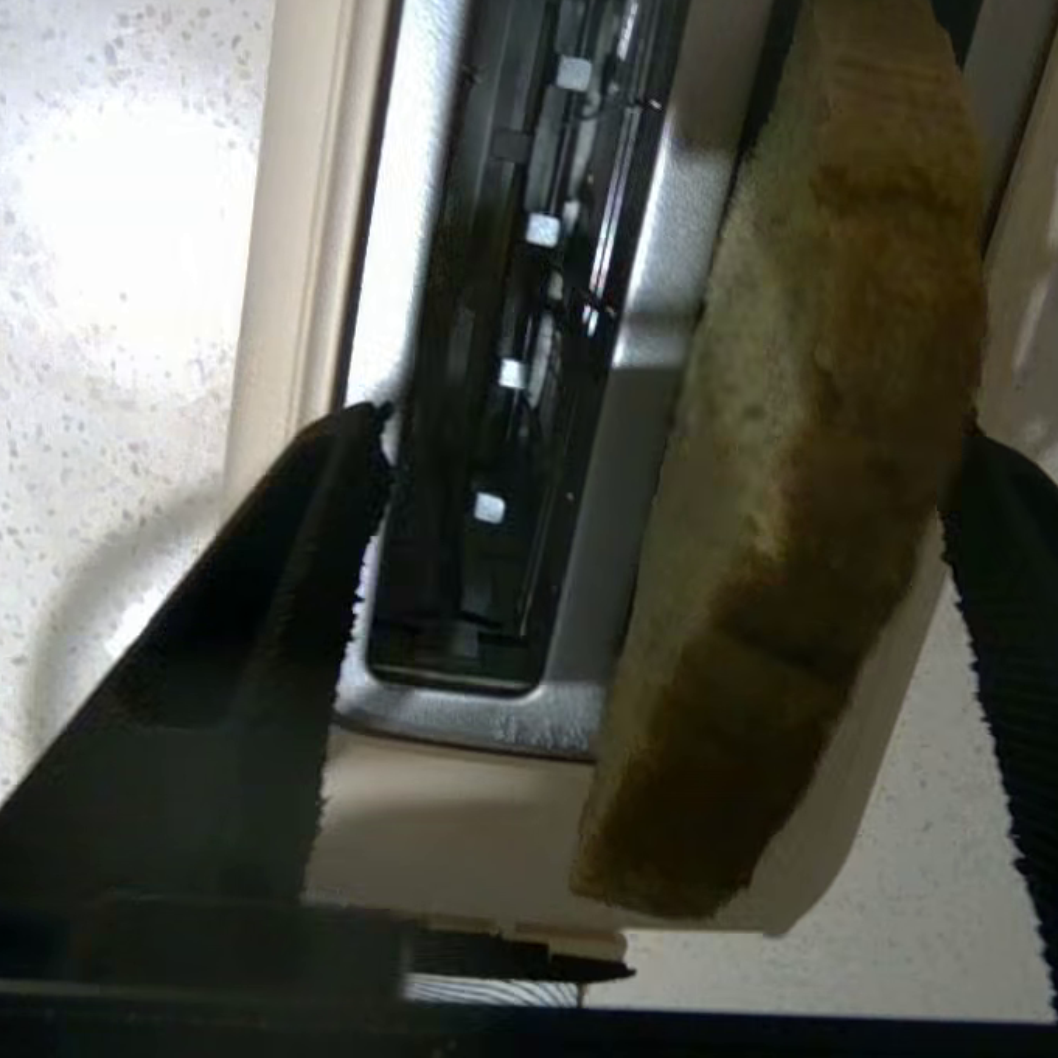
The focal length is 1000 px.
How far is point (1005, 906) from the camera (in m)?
0.419
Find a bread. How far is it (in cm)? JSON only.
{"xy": [830, 384], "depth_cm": 8.9}
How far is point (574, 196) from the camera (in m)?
0.144
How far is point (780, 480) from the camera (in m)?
0.091
